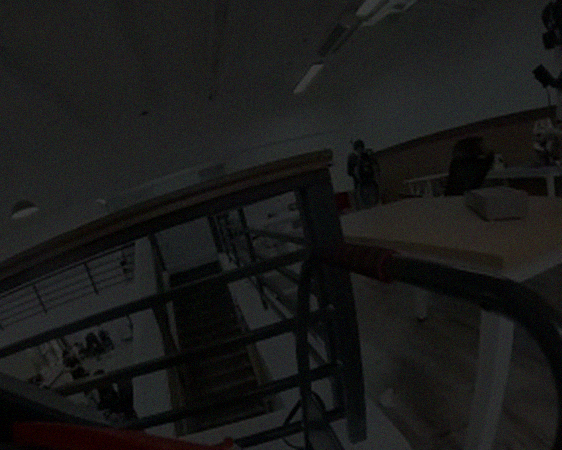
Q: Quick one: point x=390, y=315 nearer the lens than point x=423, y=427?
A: no
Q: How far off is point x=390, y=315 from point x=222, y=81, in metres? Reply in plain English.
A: Roughly 5.14 m in a straight line.
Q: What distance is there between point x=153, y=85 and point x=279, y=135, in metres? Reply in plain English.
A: 2.80 m or so.
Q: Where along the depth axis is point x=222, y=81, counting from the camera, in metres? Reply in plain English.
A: Depth: 5.57 m.
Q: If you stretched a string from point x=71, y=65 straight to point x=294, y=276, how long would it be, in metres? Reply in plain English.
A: 4.57 m
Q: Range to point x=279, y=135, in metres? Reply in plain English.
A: Around 6.86 m.
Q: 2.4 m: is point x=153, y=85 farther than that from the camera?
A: yes
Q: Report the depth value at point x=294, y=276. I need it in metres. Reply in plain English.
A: Close to 1.25 m.
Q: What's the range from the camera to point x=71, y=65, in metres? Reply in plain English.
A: Somewhere near 3.61 m.
